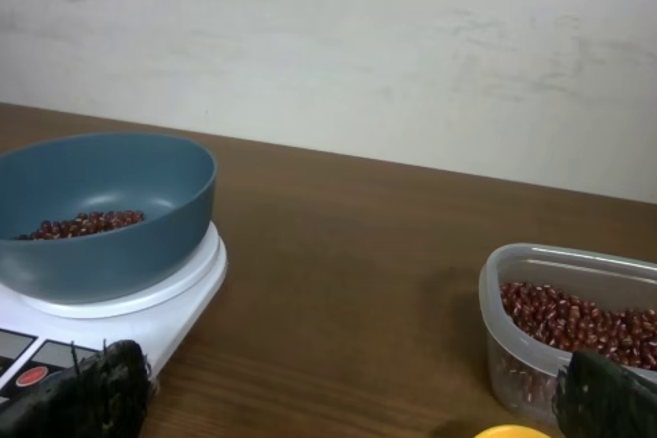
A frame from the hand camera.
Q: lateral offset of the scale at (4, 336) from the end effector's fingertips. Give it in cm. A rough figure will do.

23 left

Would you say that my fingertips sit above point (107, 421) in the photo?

yes

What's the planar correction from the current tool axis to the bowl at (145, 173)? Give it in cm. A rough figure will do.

19 left / 6 down

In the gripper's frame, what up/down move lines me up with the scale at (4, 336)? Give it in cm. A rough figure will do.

12 down

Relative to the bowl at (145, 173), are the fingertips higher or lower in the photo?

lower

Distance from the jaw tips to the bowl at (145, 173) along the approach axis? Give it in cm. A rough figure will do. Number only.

29

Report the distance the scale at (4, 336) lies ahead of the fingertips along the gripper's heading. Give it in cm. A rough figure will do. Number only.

15

